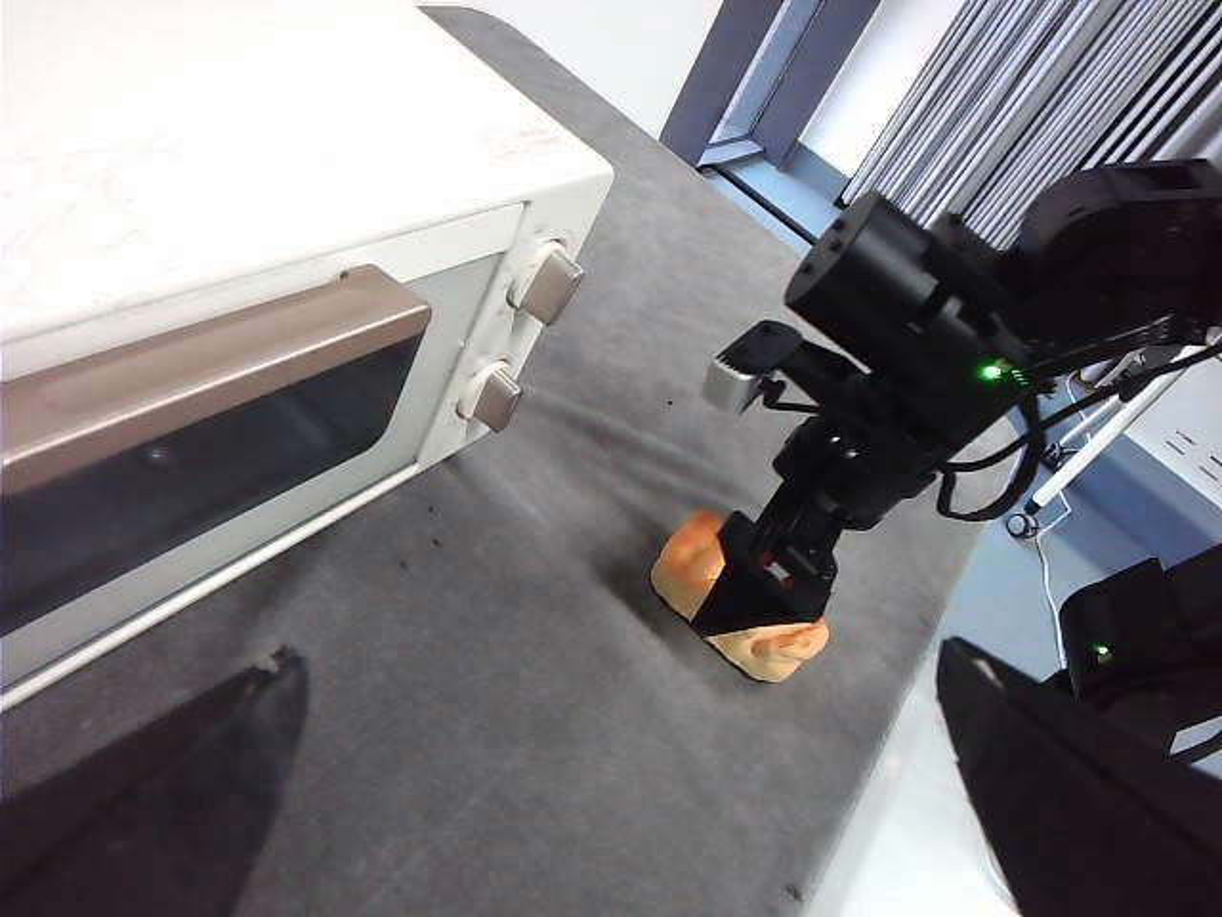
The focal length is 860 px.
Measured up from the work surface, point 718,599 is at 1.6 inches.
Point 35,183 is 8.1 inches above the work surface.
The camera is 14.2 inches above the work surface.
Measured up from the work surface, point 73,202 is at 8.1 inches.
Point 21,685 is 1.3 inches above the work surface.
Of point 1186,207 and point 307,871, point 1186,207 is higher.
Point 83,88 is 8.1 inches above the work surface.
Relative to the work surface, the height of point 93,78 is 8.1 inches.
